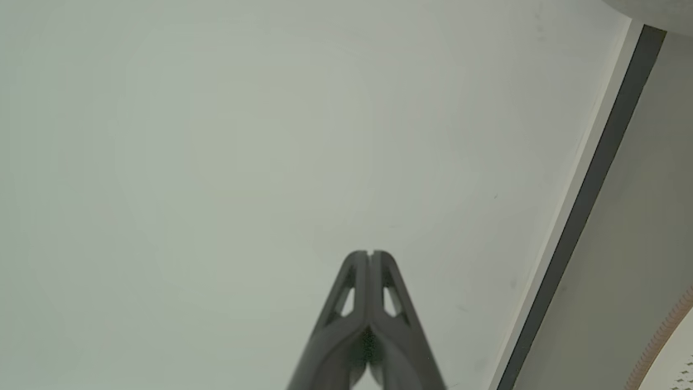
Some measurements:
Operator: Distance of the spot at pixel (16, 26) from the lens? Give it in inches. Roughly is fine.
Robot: Maybe 24 inches.
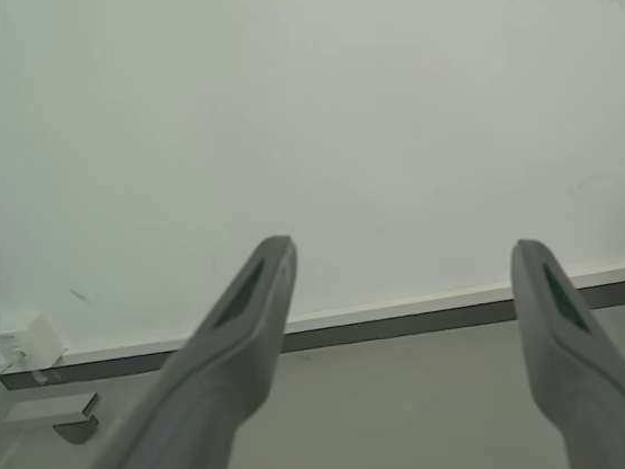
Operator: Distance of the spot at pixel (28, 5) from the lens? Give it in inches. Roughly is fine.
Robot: Maybe 29 inches.
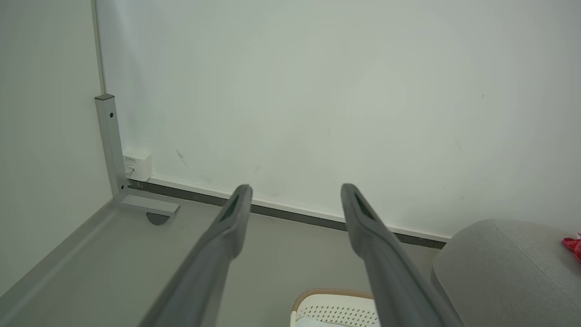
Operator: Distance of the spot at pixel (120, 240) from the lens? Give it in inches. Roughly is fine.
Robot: Maybe 25 inches.
